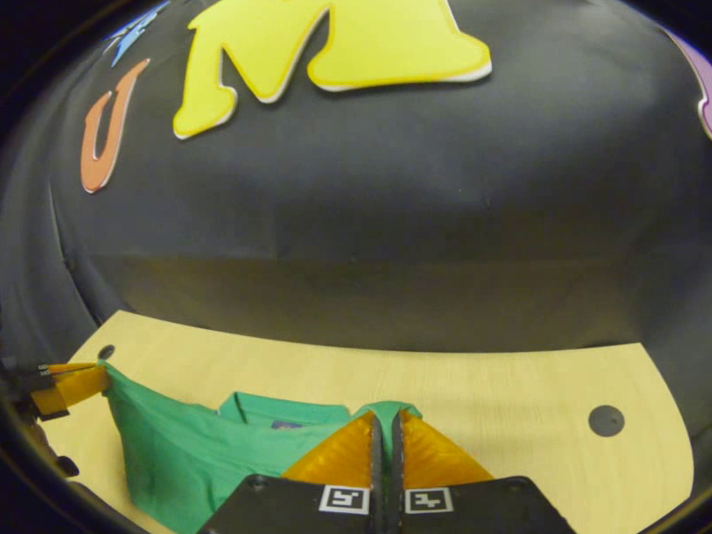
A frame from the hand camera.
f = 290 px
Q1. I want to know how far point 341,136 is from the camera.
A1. around 0.212 metres

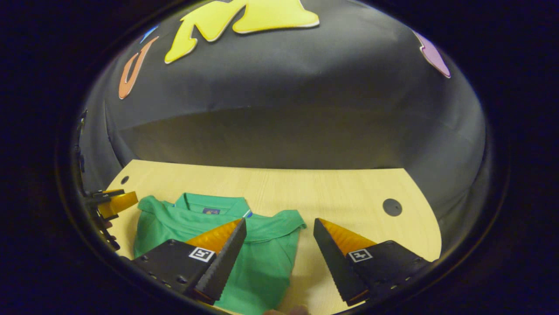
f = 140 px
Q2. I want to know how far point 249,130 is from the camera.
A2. around 0.253 metres

